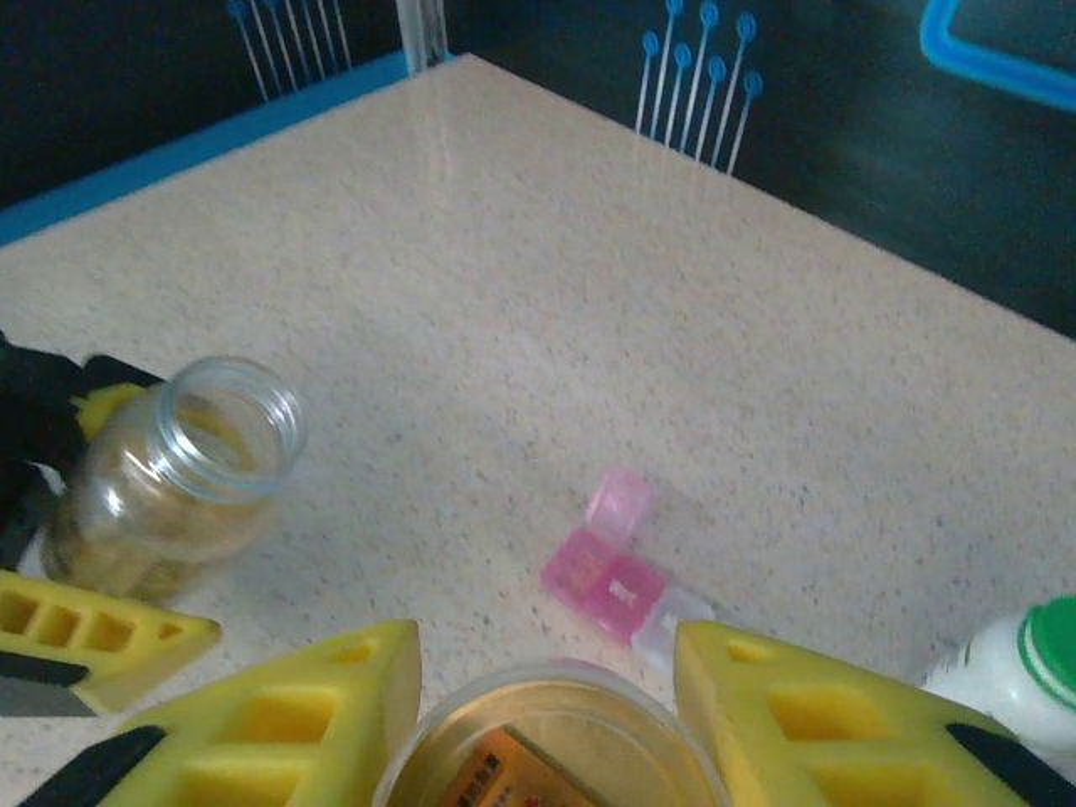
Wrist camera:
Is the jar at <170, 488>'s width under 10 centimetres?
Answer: Yes.
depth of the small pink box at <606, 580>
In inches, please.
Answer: 13.4 inches.
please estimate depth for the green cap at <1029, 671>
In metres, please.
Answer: 0.242 metres.
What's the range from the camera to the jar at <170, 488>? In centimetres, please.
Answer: 16.2 centimetres.
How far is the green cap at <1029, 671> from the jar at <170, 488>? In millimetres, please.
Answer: 295 millimetres.
